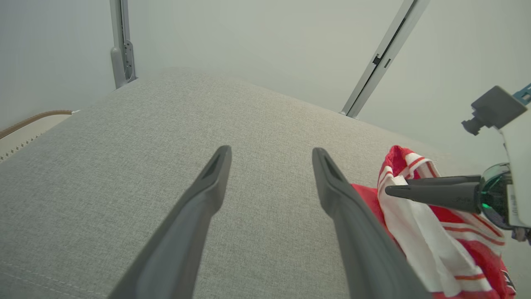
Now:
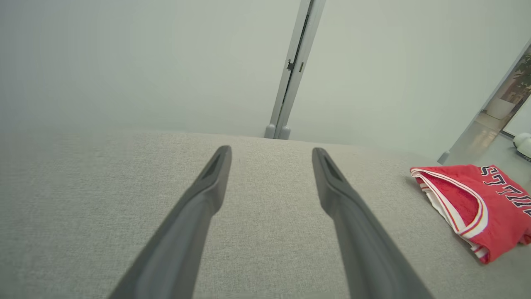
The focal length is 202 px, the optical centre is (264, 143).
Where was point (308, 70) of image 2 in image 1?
[394, 66]
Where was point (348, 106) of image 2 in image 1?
[425, 111]
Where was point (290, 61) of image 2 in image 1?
[378, 56]
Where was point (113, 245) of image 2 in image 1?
[254, 139]
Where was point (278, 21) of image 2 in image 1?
[377, 17]
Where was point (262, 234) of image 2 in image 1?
[345, 165]
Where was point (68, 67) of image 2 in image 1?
[198, 31]
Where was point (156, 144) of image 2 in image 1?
[268, 95]
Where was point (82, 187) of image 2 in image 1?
[229, 106]
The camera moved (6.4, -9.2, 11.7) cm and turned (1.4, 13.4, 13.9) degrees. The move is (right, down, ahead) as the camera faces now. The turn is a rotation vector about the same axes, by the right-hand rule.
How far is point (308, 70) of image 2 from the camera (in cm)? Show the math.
In image 1: (394, 66)
Lens distortion: small
Without the rotation = (394, 66) rotated by (-1.4, -13.4, -13.9) degrees = (316, 58)
Shift in y = 58 - 70 = -12 px
Pixels from centre = 58 - 143 = -85 px
Depth = (focal length · move down - pixels from centre · move ahead) / shift = (202 · (-9.2) - (-85) · 11.7) / (-12) = (-1858.4 - (-994.5)) / (-12) = -863.9 / (-12) = 72.0 cm
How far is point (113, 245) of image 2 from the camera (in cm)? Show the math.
In image 1: (254, 139)
Lens distortion: small
Without the rotation = (254, 139) rotated by (-1.4, -13.4, -13.9) degrees = (206, 152)
Shift in x = 206 - 113 = 93 px
Pixels from centre = 206 - 264 = -58 px
Depth = (focal length · move right - pixels from centre · move ahead) / shift = (202 · 6.4 - (-58) · 11.7) / 93 = (1292.8 - (-678.6)) / 93 = 1971.4 / 93 = 21.2 cm
